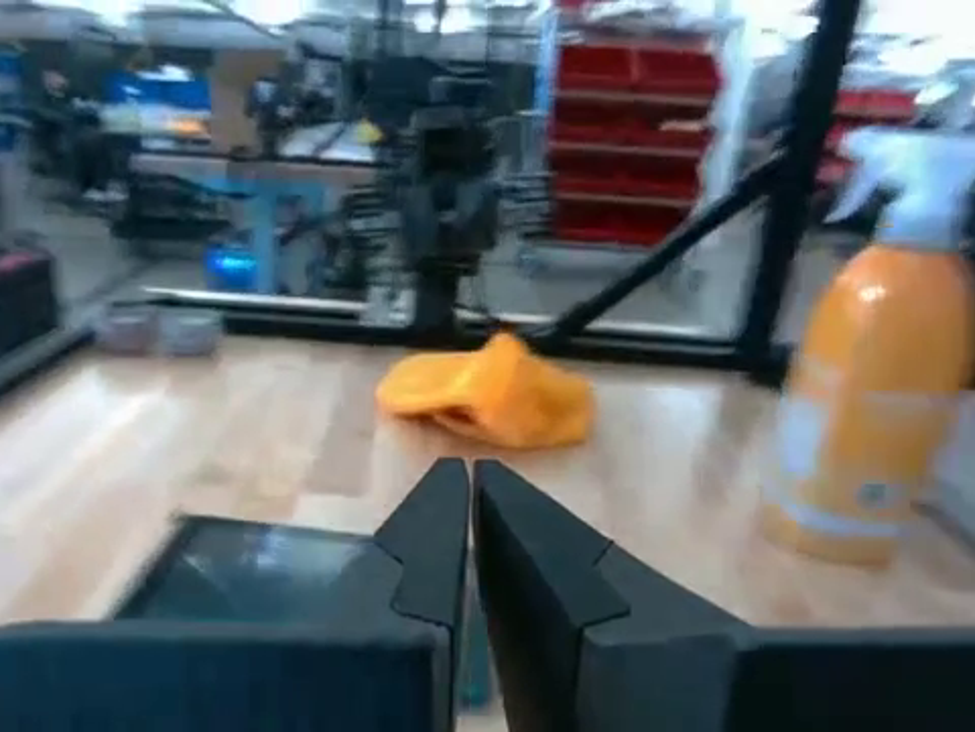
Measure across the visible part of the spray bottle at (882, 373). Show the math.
True size ≈ 26.6 cm
Opposite edges: (836, 560), (944, 130)
Size in pixels = √((944 - 836)² + (560 - 130)²) = 443 px
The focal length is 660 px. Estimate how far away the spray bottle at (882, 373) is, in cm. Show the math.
Depth = focal length × true size / size in pixels = 660 × 26.6 / 443 = 39.6 cm
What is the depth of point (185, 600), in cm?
35.3
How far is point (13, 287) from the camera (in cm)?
279.1
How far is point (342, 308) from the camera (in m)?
0.823
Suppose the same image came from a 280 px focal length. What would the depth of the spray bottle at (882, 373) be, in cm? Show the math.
Depth = focal length × true size / size in pixels = 280 × 26.6 / 443 = 16.8 cm
